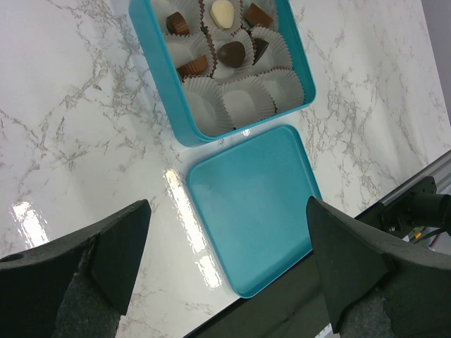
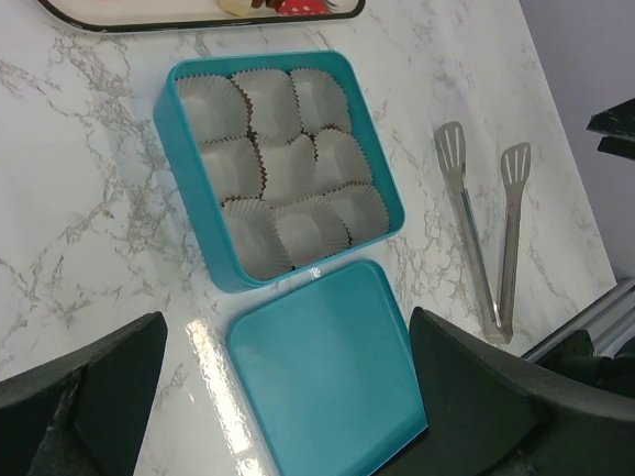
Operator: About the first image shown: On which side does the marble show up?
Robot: left
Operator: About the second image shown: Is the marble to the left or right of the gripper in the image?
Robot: left
